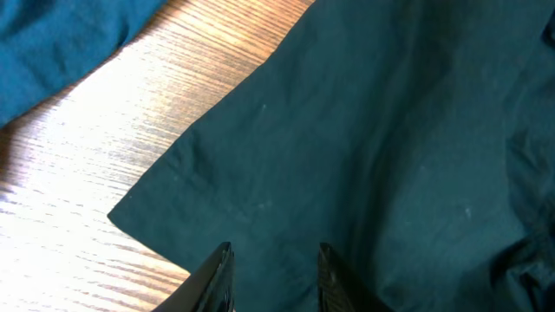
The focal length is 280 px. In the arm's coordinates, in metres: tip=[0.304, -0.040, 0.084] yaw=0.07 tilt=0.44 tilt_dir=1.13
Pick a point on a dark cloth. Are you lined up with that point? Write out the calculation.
Dark cloth: at (373, 150)
Going straight down, the gripper lands at: (244, 195)
Gap right in the image: about 0.093 m
Gap up in the image: about 0.030 m
Image right, in the arm's axes = (cos(yaw), sin(yaw)) = (cos(0.07), sin(0.07)) = (0.998, 0.070)
Image up, in the arm's axes = (-sin(yaw), cos(yaw)) = (-0.070, 0.998)
Move = gap right * image right + gap up * image up = 0.093 * (0.998, 0.070) + 0.030 * (-0.070, 0.998) = (0.091, 0.036) m
Target = tip + move = (0.304, -0.040) + (0.091, 0.036) = (0.395, -0.004) m
Length of the move = sqrt(0.091^2 + 0.036^2) = 0.098 m
Lined up (within 0.02 m)? 0.098 >= 0.02, so no
